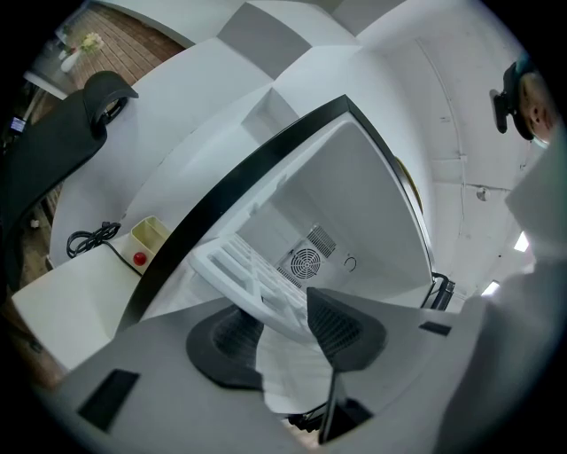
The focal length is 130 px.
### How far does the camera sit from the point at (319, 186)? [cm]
The camera is 25.8 centimeters from the point at (319, 186).

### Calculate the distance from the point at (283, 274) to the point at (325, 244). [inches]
~5.2 inches

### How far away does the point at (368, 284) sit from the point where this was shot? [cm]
Close to 31.5 centimeters.

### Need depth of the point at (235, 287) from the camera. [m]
The point at (235, 287) sits about 0.066 meters away.

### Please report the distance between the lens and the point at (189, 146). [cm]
I'd say 36.3 centimeters.

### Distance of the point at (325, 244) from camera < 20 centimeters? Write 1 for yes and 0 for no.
0

